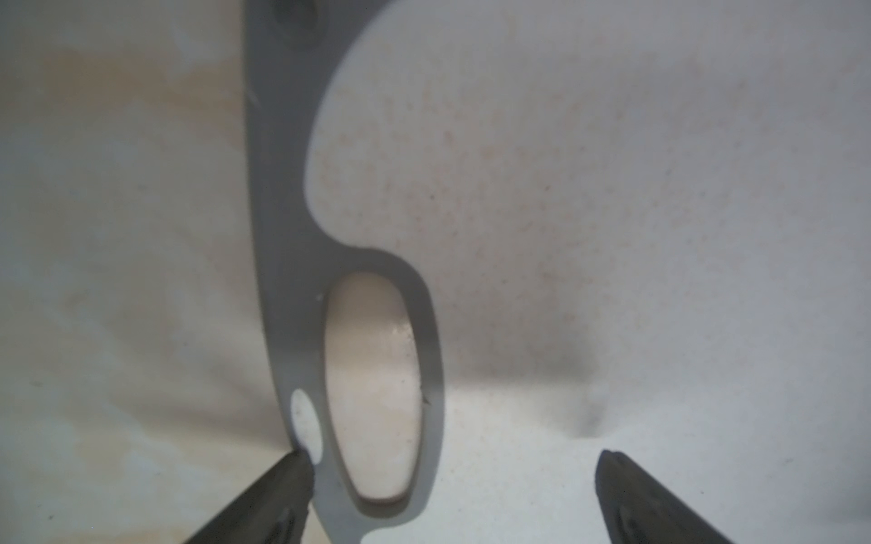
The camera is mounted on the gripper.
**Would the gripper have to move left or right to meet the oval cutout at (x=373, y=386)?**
Left

